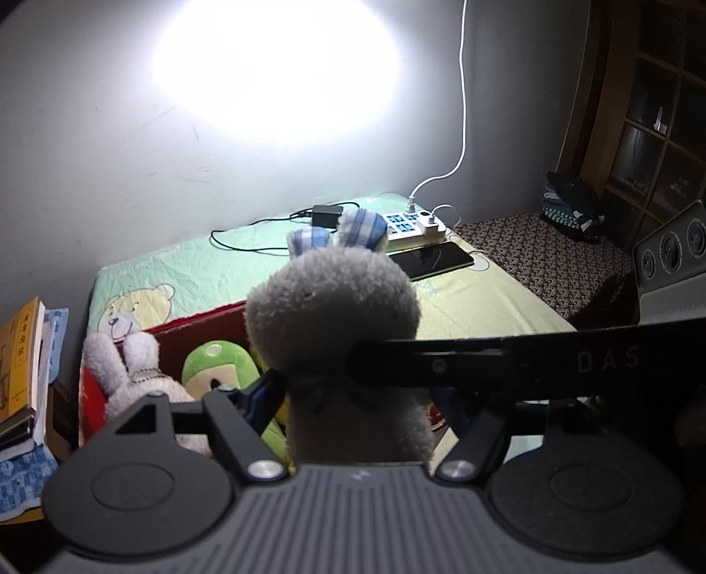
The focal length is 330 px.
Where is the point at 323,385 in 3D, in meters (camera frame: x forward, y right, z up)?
(0.124, -0.016, -0.036)

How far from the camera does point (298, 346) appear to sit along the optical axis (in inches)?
4.60

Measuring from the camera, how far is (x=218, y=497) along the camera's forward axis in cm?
4.9

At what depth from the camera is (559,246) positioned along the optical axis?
1010mm

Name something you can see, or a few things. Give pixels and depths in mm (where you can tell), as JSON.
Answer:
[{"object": "grey plush rabbit", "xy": [331, 327], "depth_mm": 115}, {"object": "green toy", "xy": [216, 367], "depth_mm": 250}, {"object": "yellow book", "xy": [18, 353]}, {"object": "white rabbit", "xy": [133, 375], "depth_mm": 190}, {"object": "bed", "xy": [212, 270], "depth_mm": 554}]

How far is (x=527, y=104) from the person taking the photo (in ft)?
3.011

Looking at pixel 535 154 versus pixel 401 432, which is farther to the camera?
pixel 535 154

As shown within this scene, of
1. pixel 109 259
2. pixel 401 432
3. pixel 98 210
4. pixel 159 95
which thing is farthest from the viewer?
pixel 109 259

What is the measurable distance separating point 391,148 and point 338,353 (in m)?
0.762

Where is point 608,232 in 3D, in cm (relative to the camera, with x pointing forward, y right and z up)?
(120.8, 114.2, 28.4)

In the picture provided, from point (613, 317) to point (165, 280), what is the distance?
4.738ft

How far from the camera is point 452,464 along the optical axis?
0.063 m

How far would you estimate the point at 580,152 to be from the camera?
1.169 metres

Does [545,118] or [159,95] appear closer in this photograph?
[159,95]

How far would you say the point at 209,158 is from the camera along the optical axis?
1.819 feet

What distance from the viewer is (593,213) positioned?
3.317ft

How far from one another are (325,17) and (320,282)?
0.656 metres

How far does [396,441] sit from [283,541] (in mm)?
82
